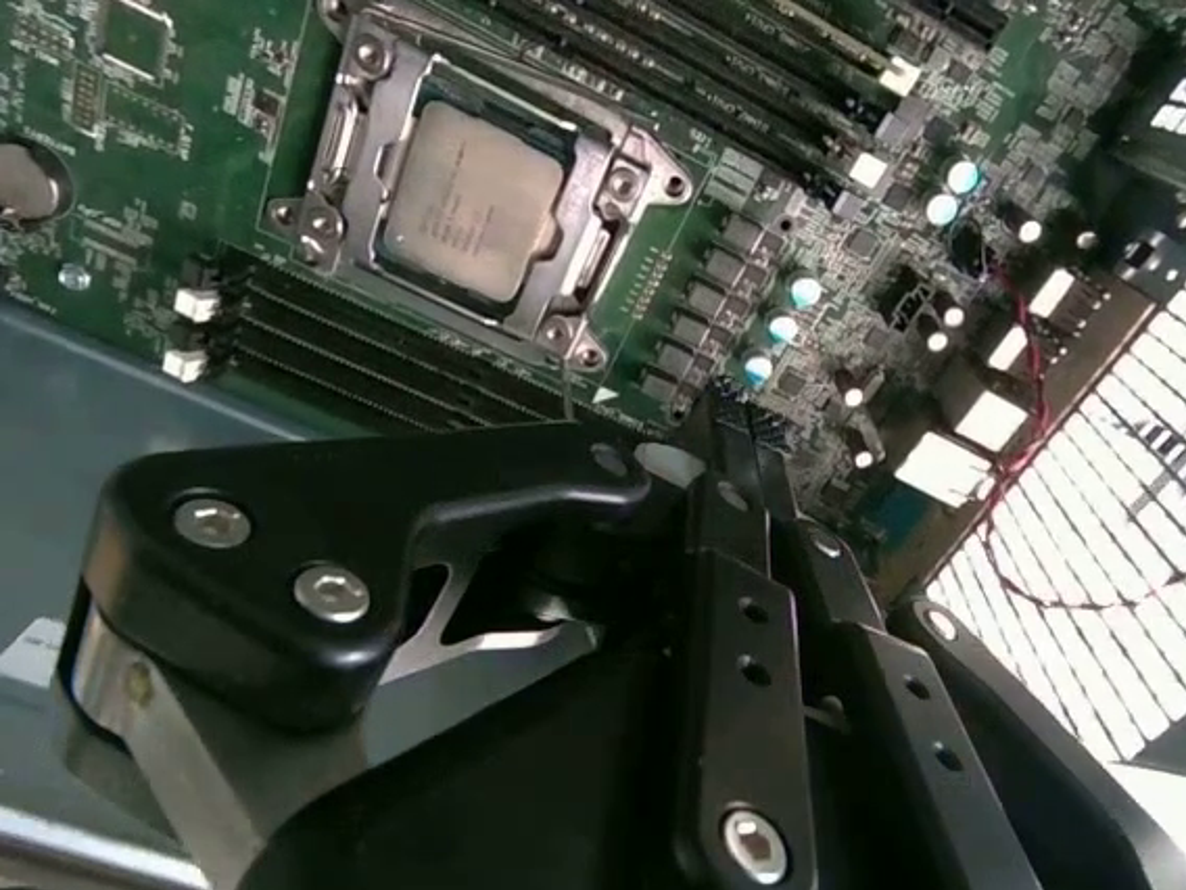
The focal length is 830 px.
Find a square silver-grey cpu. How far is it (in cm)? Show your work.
Location: (472, 201)
Edges: (400, 173), (552, 242)
Size in the image = √((552 − 400)² + (242 − 173)²) = 167 px
Actual size ≈ 4.3 cm
Depth = focal length × actual size ÷ size in the image = 830 × 4.3 ÷ 167 = 21.4 cm
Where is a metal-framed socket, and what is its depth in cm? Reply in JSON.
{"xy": [335, 157], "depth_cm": 21.6}
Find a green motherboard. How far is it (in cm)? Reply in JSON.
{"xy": [147, 105], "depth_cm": 21.6}
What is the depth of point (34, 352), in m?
0.237
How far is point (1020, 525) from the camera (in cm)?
21.8
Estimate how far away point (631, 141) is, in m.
0.216
